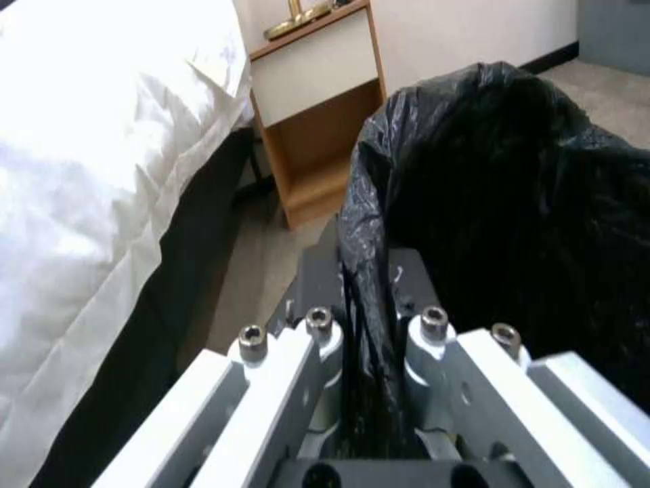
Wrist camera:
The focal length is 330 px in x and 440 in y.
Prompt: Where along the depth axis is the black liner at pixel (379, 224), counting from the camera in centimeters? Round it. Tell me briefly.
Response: 12cm, roughly.

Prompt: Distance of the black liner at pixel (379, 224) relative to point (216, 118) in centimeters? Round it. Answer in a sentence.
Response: They're about 72cm apart.

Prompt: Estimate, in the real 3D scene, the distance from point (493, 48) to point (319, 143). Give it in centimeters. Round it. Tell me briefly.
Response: Best guess: 77cm.

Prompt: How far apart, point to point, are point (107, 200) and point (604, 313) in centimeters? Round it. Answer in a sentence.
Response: The distance is about 43cm.

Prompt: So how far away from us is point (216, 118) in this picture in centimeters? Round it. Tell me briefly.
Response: Around 75cm.

